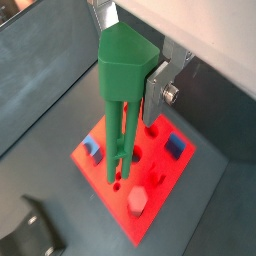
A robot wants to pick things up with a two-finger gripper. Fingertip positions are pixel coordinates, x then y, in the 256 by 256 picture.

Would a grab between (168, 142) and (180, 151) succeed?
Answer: No

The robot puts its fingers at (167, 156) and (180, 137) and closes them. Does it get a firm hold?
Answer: Yes

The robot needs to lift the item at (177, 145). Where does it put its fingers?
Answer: [[164, 139], [184, 154]]

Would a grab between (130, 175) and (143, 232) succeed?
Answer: Yes

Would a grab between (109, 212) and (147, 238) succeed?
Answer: No

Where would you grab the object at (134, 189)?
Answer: [[122, 197], [150, 205]]

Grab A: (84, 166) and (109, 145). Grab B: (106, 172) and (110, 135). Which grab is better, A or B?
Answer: A

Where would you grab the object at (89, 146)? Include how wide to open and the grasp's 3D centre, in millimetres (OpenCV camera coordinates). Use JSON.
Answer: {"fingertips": [[88, 158], [100, 143]], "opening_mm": 41, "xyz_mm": [-76, 42, 385]}

